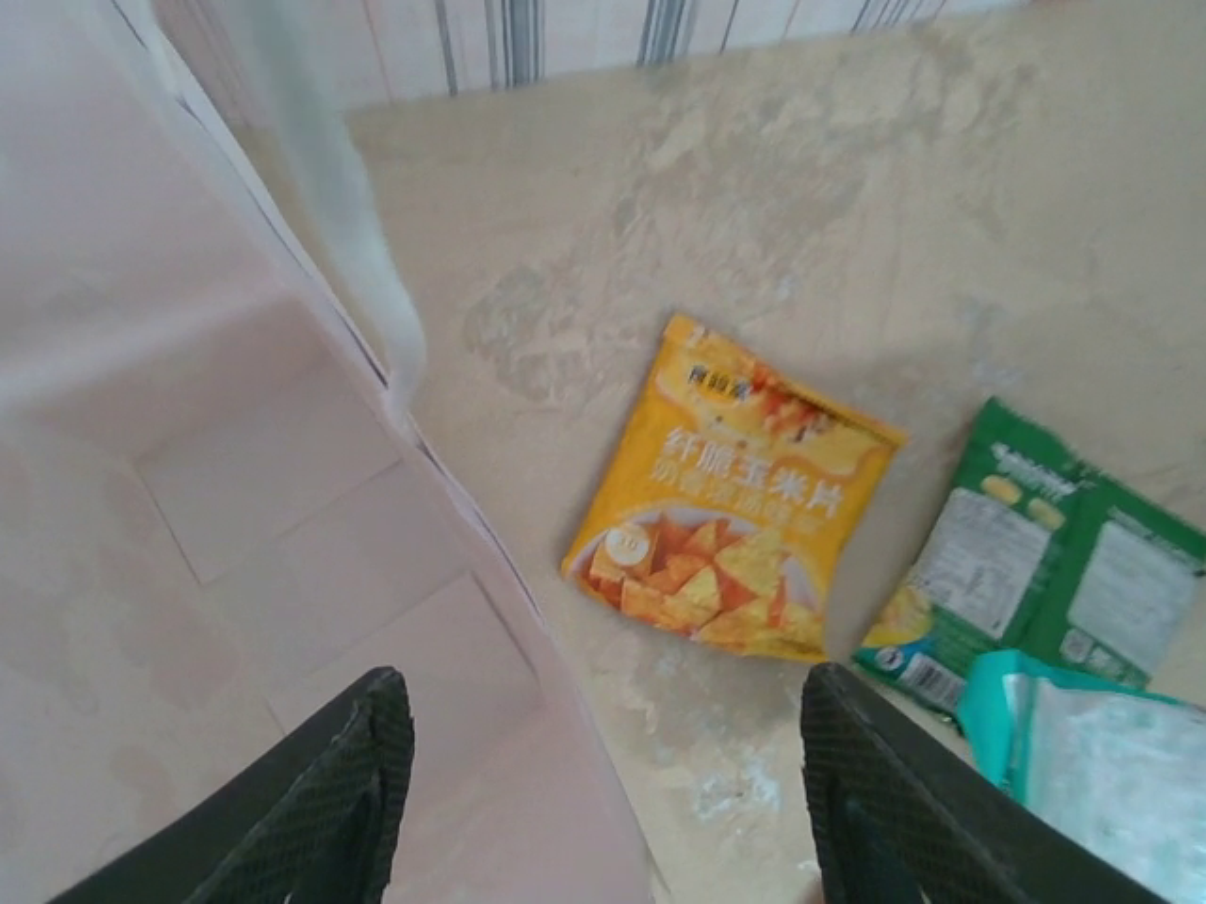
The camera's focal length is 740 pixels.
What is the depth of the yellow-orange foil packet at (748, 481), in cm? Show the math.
Physical size ≈ 13.9 cm
Endpoints: (682, 634), (793, 381)
Apparent size = √((793 - 682)² + (634 - 381)²) = 276 px
Distance from the camera = focal length × physical size / apparent size = 740 × 13.9 / 276 = 37.3 cm
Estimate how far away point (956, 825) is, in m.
0.058
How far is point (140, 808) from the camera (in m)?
0.324
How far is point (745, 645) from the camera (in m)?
0.342
